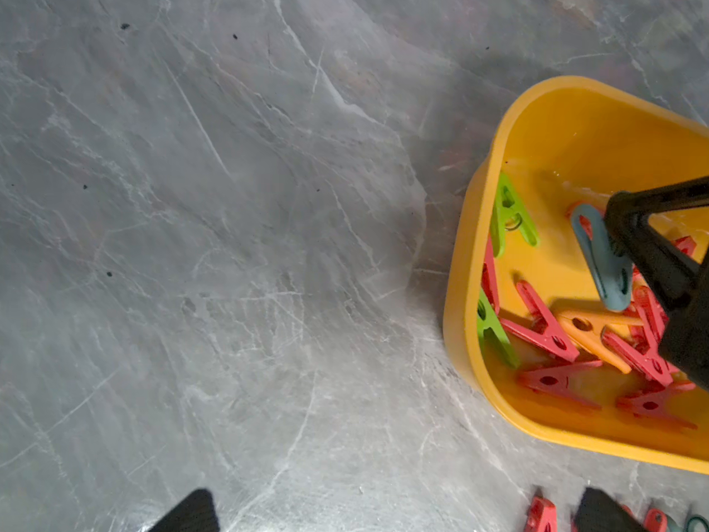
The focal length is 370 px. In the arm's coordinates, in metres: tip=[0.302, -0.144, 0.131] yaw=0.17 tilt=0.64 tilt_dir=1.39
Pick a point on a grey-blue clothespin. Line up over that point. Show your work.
Grey-blue clothespin: pixel (605, 273)
Going straight down, the gripper lands at: (350, 420)
Gap right in the image ≈ 0.129 m
Gap up in the image ≈ 0.075 m
Image right, in the arm's axes = (cos(yaw), sin(yaw)) = (cos(0.17), sin(0.17)) = (0.986, 0.169)
Image up, in the arm's axes = (-sin(yaw), cos(yaw)) = (-0.169, 0.986)
Move = gap right * image right + gap up * image up = 0.129 * (0.986, 0.169) + 0.075 * (-0.169, 0.986) = (0.115, 0.096) m
Target = tip + move = (0.302, -0.144) + (0.115, 0.096) = (0.417, -0.048) m
Distance to move = sqrt(0.115^2 + 0.096^2) = 0.150 m
Lined up to begin with (within 0.02 m)? 0.150 >= 0.02, so no
